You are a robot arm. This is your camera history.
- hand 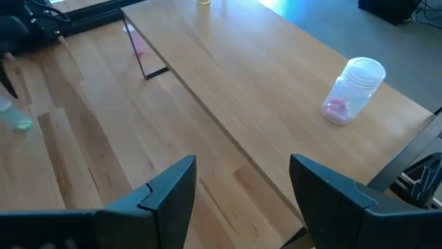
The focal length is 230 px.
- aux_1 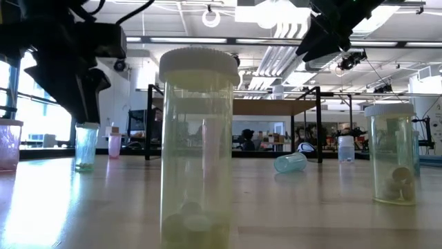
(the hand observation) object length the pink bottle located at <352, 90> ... 0.07m
